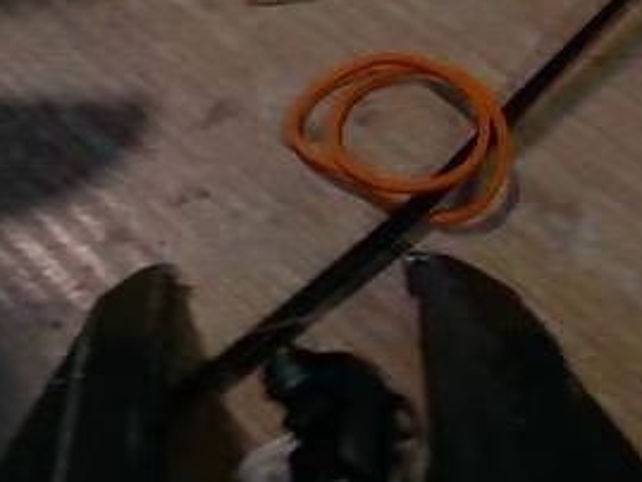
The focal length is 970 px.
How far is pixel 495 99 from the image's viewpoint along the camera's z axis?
126mm

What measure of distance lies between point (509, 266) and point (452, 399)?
0.096 ft

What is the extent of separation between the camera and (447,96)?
0.128 meters

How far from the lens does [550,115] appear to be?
0.127 m

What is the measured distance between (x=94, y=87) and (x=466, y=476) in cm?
7.2

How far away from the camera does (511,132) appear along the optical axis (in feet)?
0.413

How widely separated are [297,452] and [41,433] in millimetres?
32

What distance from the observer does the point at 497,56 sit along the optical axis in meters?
0.130

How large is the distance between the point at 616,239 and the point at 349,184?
0.107 ft

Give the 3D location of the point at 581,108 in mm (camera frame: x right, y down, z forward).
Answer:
(33, -17, 127)

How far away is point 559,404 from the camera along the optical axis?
8.6cm

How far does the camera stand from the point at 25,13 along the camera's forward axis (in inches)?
5.23

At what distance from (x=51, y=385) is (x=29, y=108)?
0.053m

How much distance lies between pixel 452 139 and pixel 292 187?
0.071ft

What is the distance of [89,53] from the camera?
13.1cm

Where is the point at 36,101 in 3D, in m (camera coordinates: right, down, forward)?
(-0.039, -0.019, 0.128)

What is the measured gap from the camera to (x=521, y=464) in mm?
80

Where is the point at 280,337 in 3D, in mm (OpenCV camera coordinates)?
(-5, 11, 117)
